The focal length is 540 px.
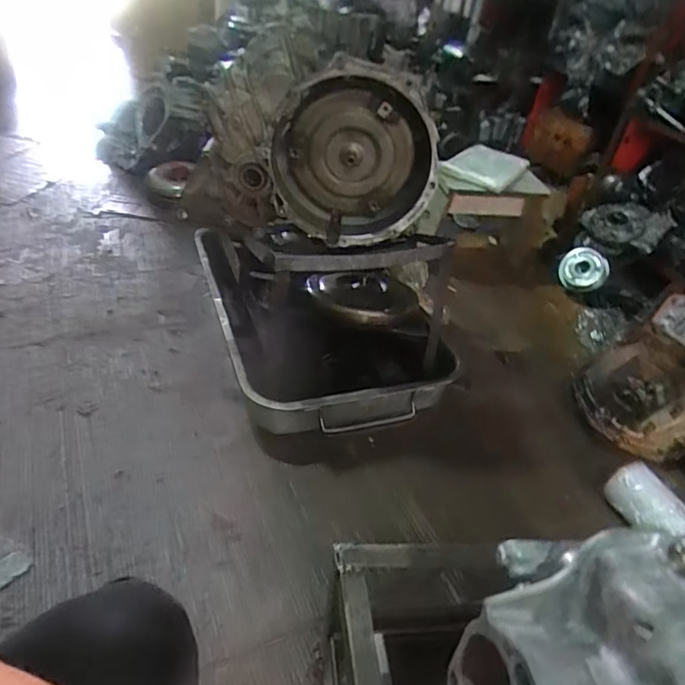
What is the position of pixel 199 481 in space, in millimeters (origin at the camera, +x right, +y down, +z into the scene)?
(-282, 275, 1063)

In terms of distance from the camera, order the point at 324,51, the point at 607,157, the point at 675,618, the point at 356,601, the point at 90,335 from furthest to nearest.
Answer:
the point at 607,157 → the point at 90,335 → the point at 324,51 → the point at 356,601 → the point at 675,618

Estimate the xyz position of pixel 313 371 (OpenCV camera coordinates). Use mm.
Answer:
(-82, 82, 1496)

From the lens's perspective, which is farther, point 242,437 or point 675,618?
point 242,437

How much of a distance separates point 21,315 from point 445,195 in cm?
132.9

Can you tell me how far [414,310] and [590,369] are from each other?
0.490 metres

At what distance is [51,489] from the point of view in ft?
3.427

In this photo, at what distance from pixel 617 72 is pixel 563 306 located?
1028 millimetres

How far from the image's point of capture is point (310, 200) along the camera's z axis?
4.228ft

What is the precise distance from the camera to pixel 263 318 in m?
1.318

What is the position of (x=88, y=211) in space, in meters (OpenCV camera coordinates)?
(-1.156, -0.597, 2.446)

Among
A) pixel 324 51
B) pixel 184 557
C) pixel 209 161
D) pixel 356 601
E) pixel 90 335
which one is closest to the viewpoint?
pixel 356 601

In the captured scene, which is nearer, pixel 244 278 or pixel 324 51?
pixel 324 51

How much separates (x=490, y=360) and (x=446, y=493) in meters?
0.534

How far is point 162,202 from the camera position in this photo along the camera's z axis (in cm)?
240.1

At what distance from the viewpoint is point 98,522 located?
98.2 centimetres

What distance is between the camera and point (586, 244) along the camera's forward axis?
1882mm

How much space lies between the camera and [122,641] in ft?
1.166

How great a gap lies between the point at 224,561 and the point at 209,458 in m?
0.238

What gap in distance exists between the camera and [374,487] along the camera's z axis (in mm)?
1117

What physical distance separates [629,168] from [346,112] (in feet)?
5.251

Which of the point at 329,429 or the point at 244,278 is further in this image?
the point at 244,278

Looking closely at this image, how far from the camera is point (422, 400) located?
124.0cm
